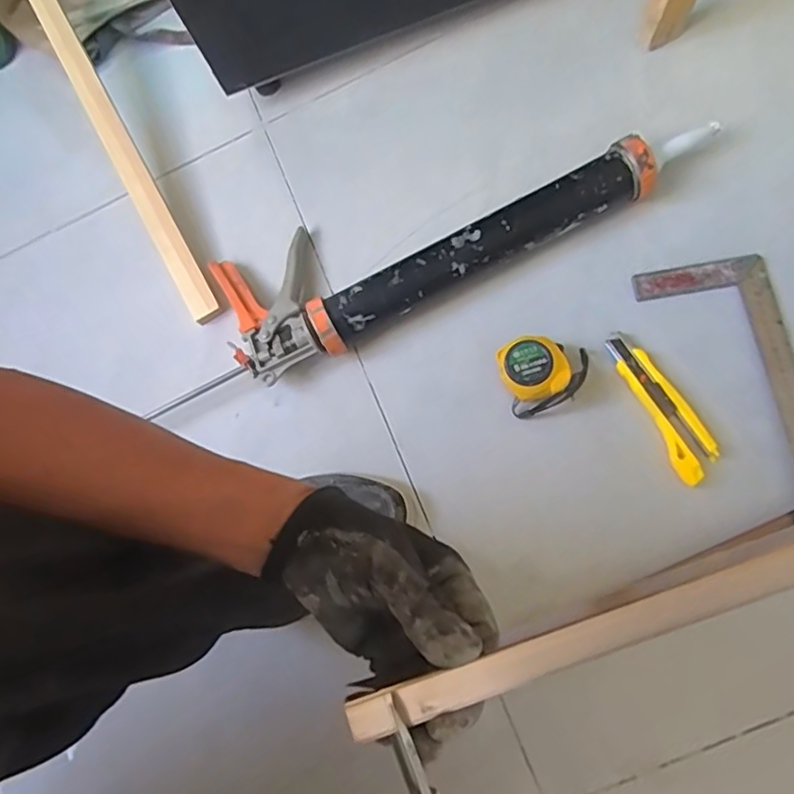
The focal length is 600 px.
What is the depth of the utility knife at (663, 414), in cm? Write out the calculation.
Opposite edges: (616, 332), (701, 481)
True size across the view ≈ 16.1 cm
Size in the image = sqrt((701 - 616)^2 + (481 - 332)^2) = 172 px
Depth = focal length * true size / size in the image = 600 * 16.1 / 172 = 56.2 cm
